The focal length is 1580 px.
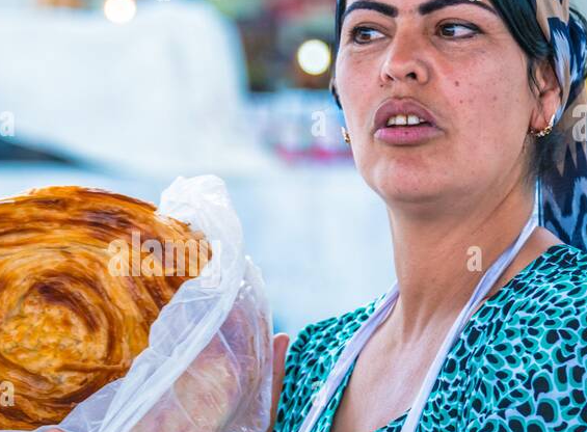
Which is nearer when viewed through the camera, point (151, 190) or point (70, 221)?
point (70, 221)

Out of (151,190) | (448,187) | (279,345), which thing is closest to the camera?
(448,187)

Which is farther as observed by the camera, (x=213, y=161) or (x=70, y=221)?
(x=213, y=161)

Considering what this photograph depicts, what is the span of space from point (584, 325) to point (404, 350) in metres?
0.27

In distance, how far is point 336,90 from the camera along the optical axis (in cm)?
164

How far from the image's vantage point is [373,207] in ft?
23.6

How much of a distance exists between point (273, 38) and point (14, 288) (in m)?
15.2

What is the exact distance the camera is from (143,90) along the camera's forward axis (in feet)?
23.9

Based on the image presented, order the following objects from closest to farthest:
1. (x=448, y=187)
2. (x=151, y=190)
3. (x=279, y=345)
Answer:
(x=448, y=187) < (x=279, y=345) < (x=151, y=190)

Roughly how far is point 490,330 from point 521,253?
0.35ft

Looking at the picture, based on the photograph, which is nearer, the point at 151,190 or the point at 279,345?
the point at 279,345

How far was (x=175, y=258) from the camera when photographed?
1565 millimetres

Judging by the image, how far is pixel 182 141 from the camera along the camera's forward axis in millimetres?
7253

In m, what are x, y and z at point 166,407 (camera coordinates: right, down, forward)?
(-0.12, 0.18, 1.51)

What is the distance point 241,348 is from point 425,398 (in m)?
0.21

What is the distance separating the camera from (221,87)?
7.46 metres

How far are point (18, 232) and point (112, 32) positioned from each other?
5948 mm

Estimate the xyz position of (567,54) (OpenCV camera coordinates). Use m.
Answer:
(0.26, -0.15, 1.56)

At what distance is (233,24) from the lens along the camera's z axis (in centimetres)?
1657

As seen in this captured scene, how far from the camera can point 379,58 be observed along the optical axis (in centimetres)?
155

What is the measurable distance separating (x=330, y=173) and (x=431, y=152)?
569 centimetres

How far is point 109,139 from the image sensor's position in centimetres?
714

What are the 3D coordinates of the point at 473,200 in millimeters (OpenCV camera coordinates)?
(174, -14, 1561)
